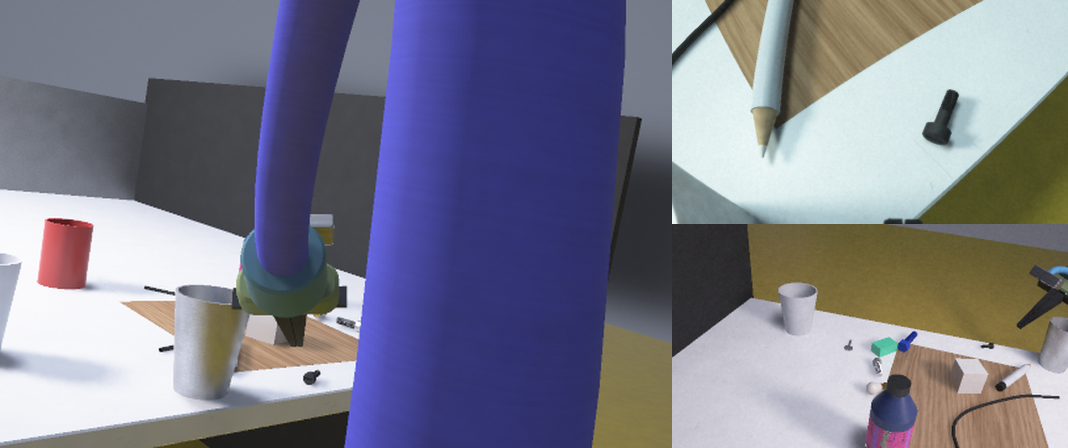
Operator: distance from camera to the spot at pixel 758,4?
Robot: 217 mm
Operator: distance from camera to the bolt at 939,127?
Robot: 168 mm
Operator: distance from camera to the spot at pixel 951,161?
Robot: 177 mm
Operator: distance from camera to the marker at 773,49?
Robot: 184 mm
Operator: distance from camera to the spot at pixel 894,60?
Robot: 200 mm
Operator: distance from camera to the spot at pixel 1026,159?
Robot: 808 mm
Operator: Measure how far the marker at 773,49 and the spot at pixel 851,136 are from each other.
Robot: 69 mm
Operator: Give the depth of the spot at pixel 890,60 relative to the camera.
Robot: 200 mm
